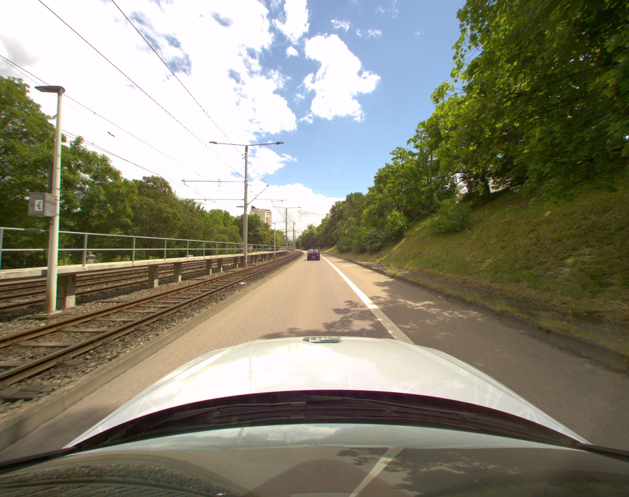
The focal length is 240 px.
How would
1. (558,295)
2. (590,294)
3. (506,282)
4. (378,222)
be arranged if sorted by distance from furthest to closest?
1. (378,222)
2. (506,282)
3. (558,295)
4. (590,294)

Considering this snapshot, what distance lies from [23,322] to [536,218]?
16.2 meters

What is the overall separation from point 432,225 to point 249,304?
1473 centimetres

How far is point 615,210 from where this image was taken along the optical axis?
7018 mm

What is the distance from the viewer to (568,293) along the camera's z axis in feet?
17.7

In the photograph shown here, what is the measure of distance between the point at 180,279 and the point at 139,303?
5.03 meters

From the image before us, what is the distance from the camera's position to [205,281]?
35.5ft

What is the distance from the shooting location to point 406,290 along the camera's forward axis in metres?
8.32

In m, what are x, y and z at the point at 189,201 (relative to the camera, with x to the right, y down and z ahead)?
(-17.83, -6.18, 32.39)

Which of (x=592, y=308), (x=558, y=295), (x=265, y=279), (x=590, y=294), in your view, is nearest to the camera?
(x=592, y=308)

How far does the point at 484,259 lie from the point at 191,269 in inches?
712

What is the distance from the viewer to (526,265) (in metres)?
7.33

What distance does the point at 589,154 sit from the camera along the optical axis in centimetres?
455

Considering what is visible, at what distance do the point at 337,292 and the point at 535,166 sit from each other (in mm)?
6458

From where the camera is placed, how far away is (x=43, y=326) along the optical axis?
442 cm

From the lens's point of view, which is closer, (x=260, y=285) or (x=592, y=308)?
(x=592, y=308)

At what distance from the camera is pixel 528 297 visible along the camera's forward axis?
6.07 meters

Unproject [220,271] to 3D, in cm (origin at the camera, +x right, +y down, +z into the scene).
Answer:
(-679, 166, 1623)

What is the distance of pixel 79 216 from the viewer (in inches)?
721

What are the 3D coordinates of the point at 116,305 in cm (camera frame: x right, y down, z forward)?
(-525, 150, 611)

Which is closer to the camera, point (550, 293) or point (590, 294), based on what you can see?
point (590, 294)

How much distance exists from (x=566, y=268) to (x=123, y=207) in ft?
86.0

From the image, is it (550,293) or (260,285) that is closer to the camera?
(550,293)
